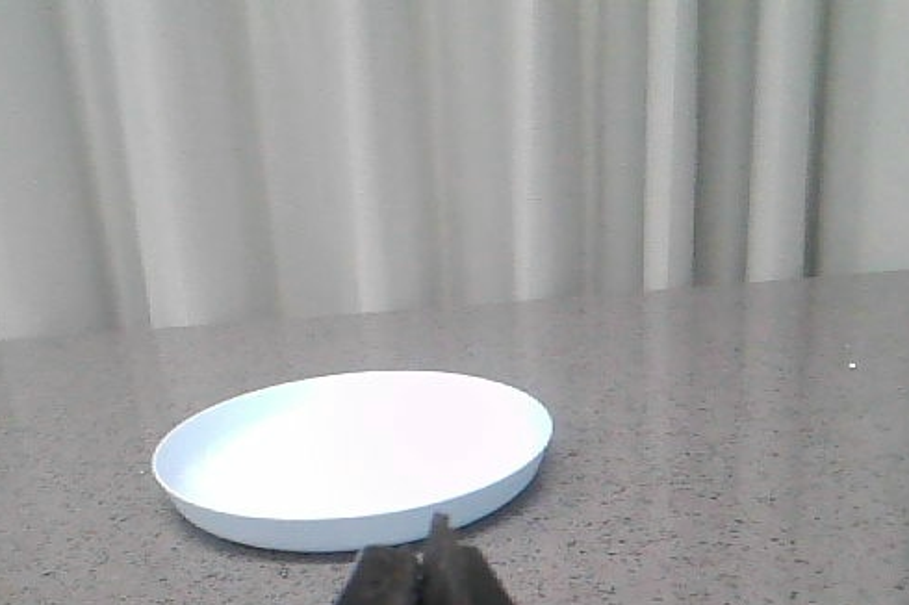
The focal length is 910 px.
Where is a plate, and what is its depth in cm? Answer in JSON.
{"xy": [353, 455], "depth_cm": 45.0}
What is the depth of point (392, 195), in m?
0.73
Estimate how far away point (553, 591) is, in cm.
31.9
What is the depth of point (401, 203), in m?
0.73
